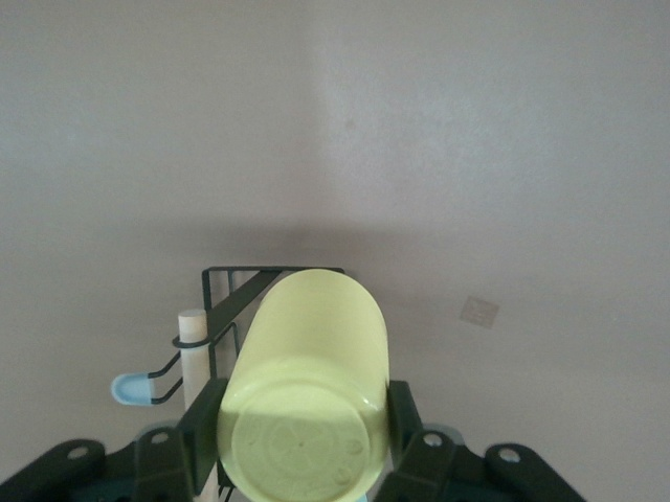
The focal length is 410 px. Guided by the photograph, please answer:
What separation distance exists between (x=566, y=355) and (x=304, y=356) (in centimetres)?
32.1

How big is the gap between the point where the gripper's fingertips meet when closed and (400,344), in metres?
0.224

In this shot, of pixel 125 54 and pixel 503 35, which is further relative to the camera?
pixel 125 54

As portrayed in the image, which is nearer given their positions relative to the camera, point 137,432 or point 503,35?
point 503,35

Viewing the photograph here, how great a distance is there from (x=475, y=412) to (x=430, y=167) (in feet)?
0.759

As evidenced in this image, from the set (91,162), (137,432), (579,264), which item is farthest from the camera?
(137,432)

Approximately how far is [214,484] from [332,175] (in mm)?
246

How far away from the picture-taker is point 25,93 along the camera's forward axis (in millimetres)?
371

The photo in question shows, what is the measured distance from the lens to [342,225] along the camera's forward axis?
36.2 cm

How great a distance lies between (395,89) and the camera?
1.107ft

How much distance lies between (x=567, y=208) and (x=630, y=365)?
0.154 meters

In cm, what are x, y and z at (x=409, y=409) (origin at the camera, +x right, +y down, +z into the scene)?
(2.3, 5.1, 13.1)

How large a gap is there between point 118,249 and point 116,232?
0.053 ft

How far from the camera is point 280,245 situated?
0.371 meters

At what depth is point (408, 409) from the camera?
0.131 meters

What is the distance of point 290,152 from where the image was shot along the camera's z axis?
1.166 ft

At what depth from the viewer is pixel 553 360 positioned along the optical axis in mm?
363

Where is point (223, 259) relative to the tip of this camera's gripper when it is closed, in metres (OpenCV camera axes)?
(-0.096, -0.053, 0.215)

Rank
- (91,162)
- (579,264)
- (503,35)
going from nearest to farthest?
(503,35), (579,264), (91,162)

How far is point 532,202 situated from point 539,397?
0.591 feet

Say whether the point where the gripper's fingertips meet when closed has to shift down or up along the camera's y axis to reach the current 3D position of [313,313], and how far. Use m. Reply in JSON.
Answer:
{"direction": "up", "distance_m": 0.035}

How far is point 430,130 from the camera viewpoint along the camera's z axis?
0.340 meters

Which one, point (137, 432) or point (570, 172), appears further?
point (137, 432)

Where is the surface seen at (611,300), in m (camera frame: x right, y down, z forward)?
(0.238, 0.042, 0.348)

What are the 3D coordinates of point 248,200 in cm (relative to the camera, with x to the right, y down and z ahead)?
(-8.0, -4.7, 36.6)

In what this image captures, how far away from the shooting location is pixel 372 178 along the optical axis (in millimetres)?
352

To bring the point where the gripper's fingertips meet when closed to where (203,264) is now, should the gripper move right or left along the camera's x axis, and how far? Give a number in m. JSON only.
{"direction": "left", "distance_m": 0.115}
